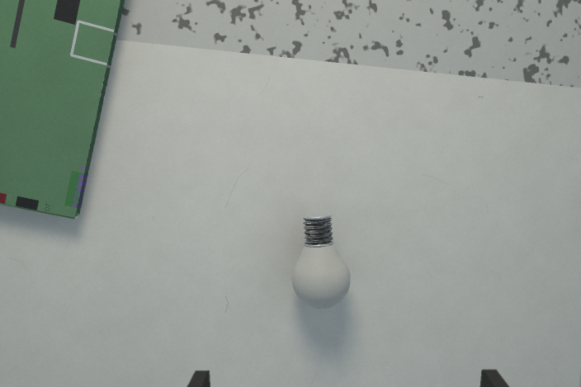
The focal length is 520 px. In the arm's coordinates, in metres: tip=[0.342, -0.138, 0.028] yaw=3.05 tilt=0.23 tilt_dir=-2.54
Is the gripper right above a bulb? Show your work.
Bulb: pixel (320, 266)
Spot straight below the gripper: (292, 281)
Gap right in the picture ≈ 0.014 m
Gap up in the picture ≈ 0.010 m
Picture right, in the arm's axes = (cos(yaw), sin(yaw)) = (cos(3.05), sin(3.05)) = (-0.996, 0.091)
Picture up, in the arm's axes = (-sin(yaw), cos(yaw)) = (-0.091, -0.996)
Move = gap right × picture right + gap up × picture up = 0.014 × (-0.996, 0.091) + 0.010 × (-0.091, -0.996) = (-0.015, -0.009) m
Target = tip + move = (0.342, -0.138) + (-0.015, -0.009) = (0.327, -0.147) m
Distance to move = √((-0.015)² + (-0.009)²) = 0.017 m
Lined up (within 0.02 m)? 0.017 < 0.02, so yes
